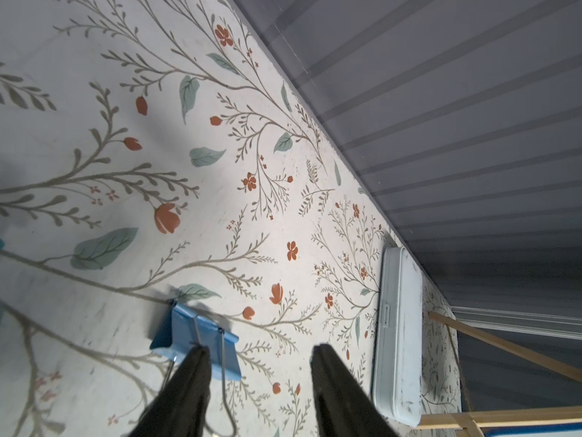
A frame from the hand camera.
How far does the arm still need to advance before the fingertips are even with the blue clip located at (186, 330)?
1.2 in

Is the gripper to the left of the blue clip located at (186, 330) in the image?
No

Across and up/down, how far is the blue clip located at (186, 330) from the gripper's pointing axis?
1.5 in left; 0.8 in down

